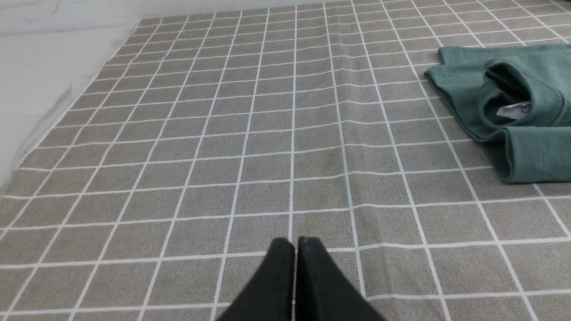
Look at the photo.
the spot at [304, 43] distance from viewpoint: 0.577 m
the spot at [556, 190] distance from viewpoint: 0.305 m
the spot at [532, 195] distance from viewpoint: 0.304 m
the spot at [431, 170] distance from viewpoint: 0.336 m
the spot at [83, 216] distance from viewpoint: 0.339 m
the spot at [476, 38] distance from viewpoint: 0.531 m
